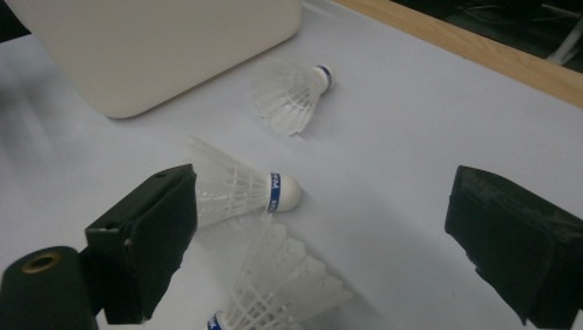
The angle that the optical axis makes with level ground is 52 degrees.
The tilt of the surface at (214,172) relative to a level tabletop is 30 degrees.
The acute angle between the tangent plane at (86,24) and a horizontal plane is 85 degrees.
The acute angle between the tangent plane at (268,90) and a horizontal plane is 64 degrees.
